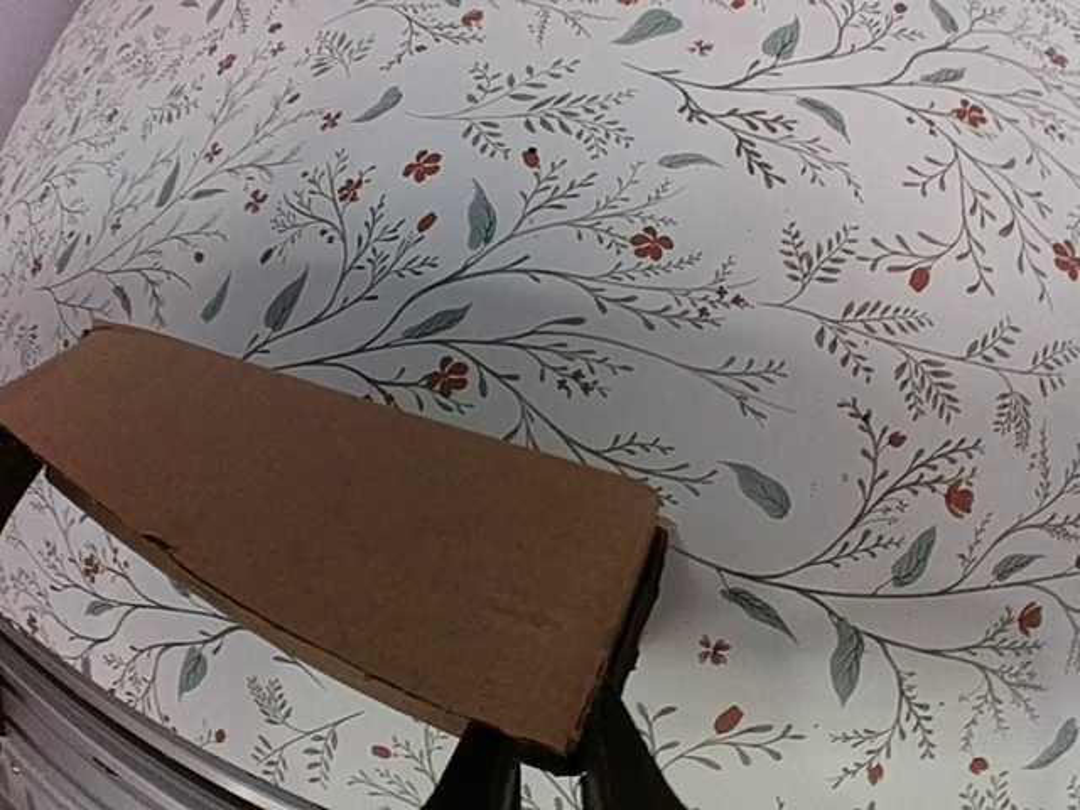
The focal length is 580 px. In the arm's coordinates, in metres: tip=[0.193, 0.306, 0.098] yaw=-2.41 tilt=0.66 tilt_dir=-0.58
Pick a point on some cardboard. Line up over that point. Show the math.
Cardboard: pixel (451, 569)
Where the gripper would land: (603, 614)
Error right in the image ≈ -0.014 m
Error up in the image ≈ 0.025 m
Image right, in the arm's axes = (cos(yaw), sin(yaw)) = (cos(-2.41), sin(-2.41)) = (-0.744, -0.668)
Image up, in the arm's axes = (-sin(yaw), cos(yaw)) = (0.668, -0.744)
Move = error right × image right + error up × image up = -0.014 × (-0.744, -0.668) + 0.025 × (0.668, -0.744) = (0.027, -0.009) m
New position = tip + move = (0.193, 0.306) + (0.027, -0.009) = (0.220, 0.297) m
Length of the move = √(0.027² + (-0.009)²) = 0.028 m
Lined up already (within 0.02 m)? 0.028 ≥ 0.02, so no
